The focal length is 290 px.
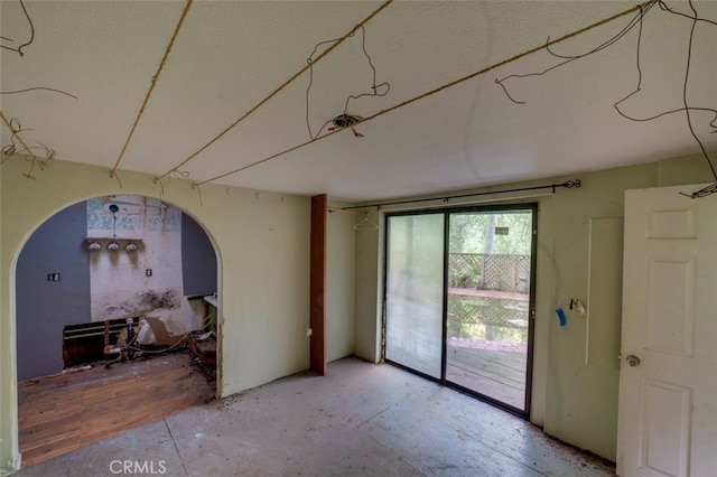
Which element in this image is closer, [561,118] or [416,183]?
[561,118]

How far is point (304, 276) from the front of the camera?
3859 mm

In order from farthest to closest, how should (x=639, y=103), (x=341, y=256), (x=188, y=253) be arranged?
(x=188, y=253) → (x=341, y=256) → (x=639, y=103)

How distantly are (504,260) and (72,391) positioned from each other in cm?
530

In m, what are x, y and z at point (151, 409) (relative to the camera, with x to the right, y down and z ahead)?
(-2.19, 1.81, 3.05)

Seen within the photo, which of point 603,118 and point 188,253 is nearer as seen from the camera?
point 603,118

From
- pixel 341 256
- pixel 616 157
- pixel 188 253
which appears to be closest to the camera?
pixel 616 157

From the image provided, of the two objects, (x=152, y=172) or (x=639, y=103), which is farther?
(x=152, y=172)

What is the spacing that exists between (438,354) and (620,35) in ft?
11.2

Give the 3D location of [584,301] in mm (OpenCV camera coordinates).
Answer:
(1881, 527, 2404)

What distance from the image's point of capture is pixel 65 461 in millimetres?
2211

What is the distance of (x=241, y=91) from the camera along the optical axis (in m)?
1.10

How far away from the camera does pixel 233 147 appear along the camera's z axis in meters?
1.80

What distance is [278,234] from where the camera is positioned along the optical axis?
3604 millimetres

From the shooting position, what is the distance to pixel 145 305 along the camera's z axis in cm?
504

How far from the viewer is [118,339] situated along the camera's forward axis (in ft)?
15.8

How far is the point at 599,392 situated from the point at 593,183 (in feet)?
5.54

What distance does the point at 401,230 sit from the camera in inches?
157

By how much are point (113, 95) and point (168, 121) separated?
26 centimetres

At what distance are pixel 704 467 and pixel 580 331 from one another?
0.93 m

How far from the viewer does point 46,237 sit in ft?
13.4

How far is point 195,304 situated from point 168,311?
1.45 ft

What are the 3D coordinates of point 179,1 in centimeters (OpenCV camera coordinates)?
(-43, -57, 70)
